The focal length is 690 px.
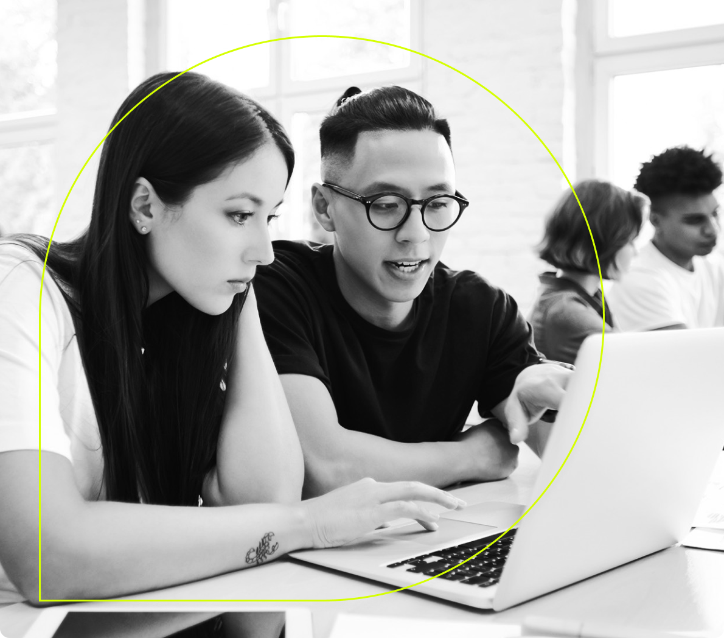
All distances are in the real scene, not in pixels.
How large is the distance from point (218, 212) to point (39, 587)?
0.20 meters

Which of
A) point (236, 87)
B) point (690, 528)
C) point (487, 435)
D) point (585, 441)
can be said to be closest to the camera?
point (585, 441)

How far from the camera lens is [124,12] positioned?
2150 millimetres

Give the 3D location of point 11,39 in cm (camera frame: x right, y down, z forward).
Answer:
(-98, -78, 192)

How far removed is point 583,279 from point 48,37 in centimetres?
215

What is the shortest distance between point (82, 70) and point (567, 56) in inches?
60.0

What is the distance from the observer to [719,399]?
354mm

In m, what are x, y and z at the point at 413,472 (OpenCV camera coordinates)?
(0.04, 0.11, 0.49)

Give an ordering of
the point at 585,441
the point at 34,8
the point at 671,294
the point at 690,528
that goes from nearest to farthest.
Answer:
the point at 585,441
the point at 690,528
the point at 671,294
the point at 34,8

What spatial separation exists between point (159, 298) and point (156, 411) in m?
0.07

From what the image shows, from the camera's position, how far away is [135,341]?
38cm

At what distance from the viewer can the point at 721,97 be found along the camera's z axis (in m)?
1.43

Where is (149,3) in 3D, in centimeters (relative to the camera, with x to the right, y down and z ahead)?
(-68, -101, 222)

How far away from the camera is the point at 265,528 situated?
349mm

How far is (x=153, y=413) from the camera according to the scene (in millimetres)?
415

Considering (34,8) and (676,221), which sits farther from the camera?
(34,8)

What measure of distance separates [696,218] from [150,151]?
1.24 m

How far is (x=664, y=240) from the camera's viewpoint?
132 cm

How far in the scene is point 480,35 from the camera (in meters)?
1.40

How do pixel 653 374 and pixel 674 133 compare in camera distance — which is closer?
pixel 653 374

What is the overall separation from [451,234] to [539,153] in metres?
0.11

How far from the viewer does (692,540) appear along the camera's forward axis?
0.42 meters
